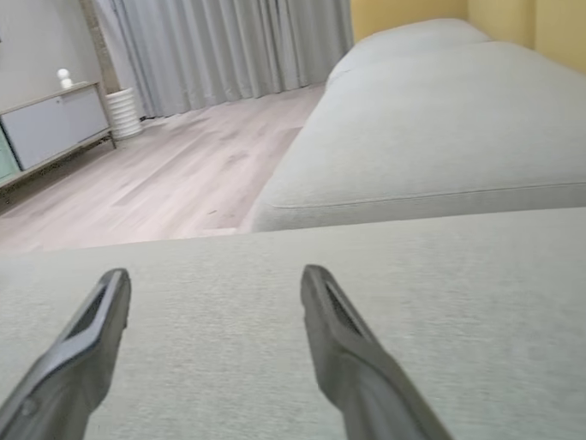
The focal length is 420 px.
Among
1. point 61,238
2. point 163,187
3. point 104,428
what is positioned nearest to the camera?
point 104,428

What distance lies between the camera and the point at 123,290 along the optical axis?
0.097m

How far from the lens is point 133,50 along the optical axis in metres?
3.746

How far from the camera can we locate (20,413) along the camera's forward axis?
0.192 feet

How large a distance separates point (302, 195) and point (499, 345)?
391 millimetres

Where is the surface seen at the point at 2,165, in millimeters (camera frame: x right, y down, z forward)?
(-1555, -302, 2036)

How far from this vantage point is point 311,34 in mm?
3513

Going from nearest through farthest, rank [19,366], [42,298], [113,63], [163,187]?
1. [19,366]
2. [42,298]
3. [163,187]
4. [113,63]

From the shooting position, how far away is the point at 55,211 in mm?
1900

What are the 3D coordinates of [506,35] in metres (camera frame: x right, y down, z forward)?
(0.707, -0.618, 1.602)

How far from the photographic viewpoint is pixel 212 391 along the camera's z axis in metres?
0.235

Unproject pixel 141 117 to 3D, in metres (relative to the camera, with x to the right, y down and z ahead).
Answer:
(-1.469, -1.005, 3.988)

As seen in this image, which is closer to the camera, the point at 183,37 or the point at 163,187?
the point at 163,187

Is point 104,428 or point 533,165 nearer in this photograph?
point 104,428

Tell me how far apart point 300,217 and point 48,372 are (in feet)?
1.729

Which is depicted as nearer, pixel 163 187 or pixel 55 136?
pixel 163 187

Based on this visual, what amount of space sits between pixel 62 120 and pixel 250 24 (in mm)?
1794

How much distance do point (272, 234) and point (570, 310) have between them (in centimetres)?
25.4

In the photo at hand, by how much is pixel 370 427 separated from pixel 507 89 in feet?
2.769

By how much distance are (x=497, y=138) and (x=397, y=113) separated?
0.658ft

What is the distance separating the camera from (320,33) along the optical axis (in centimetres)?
350.5

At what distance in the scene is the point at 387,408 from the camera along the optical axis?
7.0cm

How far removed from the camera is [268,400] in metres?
0.224
